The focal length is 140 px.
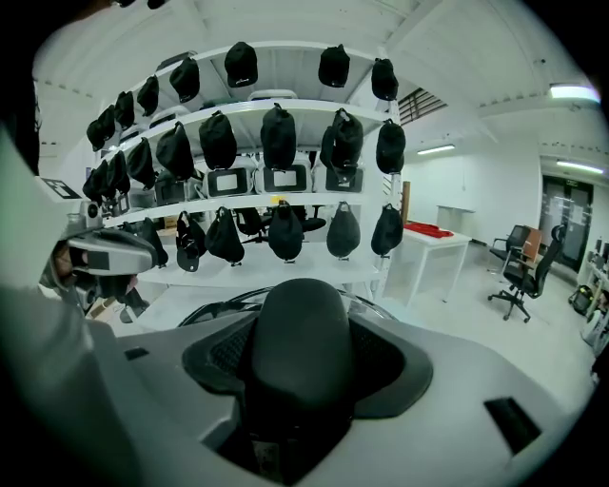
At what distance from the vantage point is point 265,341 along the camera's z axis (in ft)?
0.268

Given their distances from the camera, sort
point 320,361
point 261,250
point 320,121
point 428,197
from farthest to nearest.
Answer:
point 428,197 → point 261,250 → point 320,121 → point 320,361

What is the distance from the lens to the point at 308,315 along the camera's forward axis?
0.303 ft

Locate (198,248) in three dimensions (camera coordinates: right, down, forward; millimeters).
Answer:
(-485, 30, 583)

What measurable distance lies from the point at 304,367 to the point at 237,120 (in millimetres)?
865

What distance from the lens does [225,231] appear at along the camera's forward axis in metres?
0.534

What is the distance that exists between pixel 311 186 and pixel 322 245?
536mm

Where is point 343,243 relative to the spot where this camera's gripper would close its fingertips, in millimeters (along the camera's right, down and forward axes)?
(184, -46, 491)

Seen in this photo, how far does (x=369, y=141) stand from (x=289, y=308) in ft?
3.512

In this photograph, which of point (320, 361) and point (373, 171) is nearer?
point (320, 361)

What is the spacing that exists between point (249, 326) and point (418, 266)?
124.4 cm

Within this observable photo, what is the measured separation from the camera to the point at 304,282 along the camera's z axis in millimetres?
113

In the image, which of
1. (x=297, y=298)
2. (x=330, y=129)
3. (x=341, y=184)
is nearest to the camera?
(x=297, y=298)

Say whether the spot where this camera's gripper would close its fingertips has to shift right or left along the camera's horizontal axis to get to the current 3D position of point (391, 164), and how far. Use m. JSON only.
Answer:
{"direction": "right", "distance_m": 0.423}

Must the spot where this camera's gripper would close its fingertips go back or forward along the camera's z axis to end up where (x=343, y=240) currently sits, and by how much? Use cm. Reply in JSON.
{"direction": "forward", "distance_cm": 48.2}

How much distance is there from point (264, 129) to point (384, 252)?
0.771m

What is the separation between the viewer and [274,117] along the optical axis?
414 millimetres

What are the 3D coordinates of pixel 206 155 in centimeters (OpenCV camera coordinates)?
(-39.4, -35.6, 46.9)

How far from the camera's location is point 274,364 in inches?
2.72

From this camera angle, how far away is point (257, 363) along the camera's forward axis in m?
0.071

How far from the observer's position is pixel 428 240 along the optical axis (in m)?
0.875

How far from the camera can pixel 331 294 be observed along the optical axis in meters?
0.107

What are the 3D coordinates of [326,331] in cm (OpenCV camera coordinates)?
(1.6, 5.8, 8.4)

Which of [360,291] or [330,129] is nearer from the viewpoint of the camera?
[330,129]

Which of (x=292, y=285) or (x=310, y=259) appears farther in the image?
(x=310, y=259)

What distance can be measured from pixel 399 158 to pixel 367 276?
0.633 metres

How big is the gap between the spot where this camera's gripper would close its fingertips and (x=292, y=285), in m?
0.019
